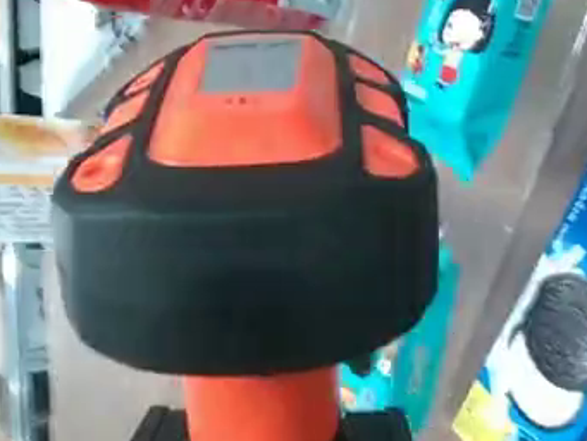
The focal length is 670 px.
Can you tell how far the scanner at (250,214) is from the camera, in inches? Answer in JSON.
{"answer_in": 3.2}
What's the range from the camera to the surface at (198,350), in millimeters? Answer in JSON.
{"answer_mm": 85}
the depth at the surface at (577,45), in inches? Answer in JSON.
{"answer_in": 14.8}
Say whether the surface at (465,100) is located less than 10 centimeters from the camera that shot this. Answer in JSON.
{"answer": false}
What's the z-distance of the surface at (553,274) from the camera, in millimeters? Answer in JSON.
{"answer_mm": 293}
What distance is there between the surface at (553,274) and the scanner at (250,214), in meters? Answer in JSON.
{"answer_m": 0.246}
